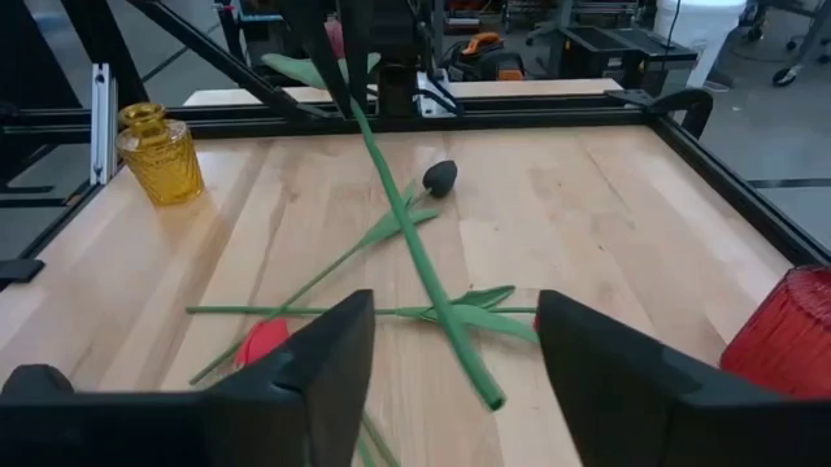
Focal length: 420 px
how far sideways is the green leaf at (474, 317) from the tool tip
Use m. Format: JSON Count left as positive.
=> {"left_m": -0.033}
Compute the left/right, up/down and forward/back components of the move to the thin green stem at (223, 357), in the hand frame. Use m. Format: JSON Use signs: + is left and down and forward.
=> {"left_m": 0.157, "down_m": 0.141, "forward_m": 0.166}
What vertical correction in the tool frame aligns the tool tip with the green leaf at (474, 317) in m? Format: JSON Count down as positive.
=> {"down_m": 0.118}
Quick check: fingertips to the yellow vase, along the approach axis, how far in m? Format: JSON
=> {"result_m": 0.344}
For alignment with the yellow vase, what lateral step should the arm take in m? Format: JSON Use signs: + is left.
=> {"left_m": 0.287}
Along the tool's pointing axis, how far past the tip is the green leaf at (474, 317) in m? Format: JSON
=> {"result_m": 0.187}
